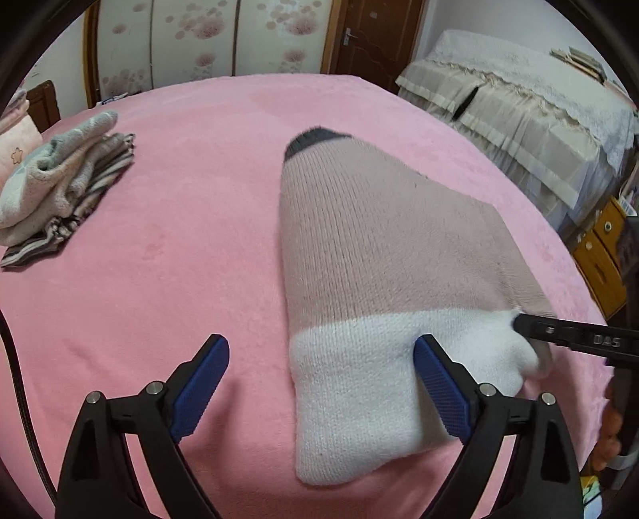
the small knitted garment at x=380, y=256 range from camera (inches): 5
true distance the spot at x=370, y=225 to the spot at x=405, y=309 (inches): 2
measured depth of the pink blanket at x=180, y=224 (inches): 9
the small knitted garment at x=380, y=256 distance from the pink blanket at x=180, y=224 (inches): 8
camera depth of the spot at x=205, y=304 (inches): 7
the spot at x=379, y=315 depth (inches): 5
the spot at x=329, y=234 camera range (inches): 6
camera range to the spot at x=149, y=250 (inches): 8
